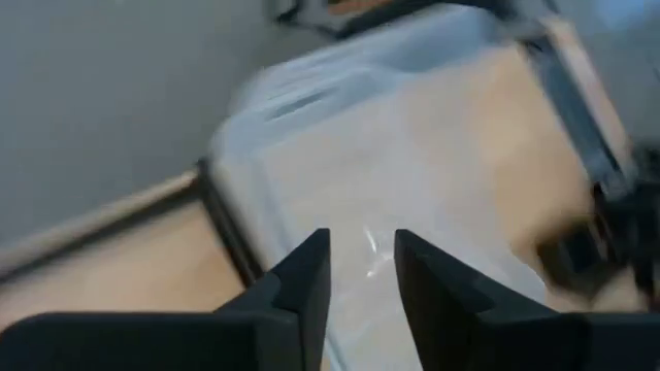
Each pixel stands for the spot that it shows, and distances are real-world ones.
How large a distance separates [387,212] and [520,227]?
167 millimetres

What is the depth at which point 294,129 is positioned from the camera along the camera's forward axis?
29.3 cm

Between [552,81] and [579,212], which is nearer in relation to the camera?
[579,212]

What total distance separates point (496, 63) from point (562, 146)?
13.5cm

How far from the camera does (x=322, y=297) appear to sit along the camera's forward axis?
0.084 meters

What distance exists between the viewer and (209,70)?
109.3 centimetres

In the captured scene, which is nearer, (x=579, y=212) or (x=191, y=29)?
(x=579, y=212)

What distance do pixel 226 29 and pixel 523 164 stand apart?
1.094 m

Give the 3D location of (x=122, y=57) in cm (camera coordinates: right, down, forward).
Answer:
(-64.2, -40.2, 100.7)

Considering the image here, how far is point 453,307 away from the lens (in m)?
0.065

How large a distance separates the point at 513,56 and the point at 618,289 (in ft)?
1.069

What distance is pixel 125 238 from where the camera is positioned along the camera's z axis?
1.159 feet

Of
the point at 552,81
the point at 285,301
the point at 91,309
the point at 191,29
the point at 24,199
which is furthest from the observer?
the point at 191,29

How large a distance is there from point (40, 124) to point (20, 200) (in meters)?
0.210

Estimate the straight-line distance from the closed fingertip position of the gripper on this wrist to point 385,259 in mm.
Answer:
195

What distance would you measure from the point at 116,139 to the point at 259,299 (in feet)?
3.571

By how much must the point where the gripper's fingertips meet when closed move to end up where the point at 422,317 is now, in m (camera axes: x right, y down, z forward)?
(0.012, 0.013, -0.028)

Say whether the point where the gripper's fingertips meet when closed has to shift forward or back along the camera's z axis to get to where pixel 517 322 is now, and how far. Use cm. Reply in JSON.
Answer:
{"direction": "back", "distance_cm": 6.2}

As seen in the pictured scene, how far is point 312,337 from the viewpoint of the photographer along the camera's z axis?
0.072m

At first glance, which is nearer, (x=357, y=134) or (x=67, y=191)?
(x=357, y=134)

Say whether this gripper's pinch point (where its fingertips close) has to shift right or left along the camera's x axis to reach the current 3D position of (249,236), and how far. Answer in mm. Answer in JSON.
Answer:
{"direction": "left", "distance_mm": 76}

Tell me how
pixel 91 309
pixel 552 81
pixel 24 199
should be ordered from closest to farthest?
pixel 91 309 → pixel 552 81 → pixel 24 199

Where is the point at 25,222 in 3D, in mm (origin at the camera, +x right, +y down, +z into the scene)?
(-790, 86, 848)

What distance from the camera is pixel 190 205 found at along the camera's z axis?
381 millimetres

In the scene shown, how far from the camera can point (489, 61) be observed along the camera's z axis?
15.53 inches

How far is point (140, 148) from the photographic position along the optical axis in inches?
38.08

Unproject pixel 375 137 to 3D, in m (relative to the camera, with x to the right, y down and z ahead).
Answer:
(0.041, -0.049, 0.317)
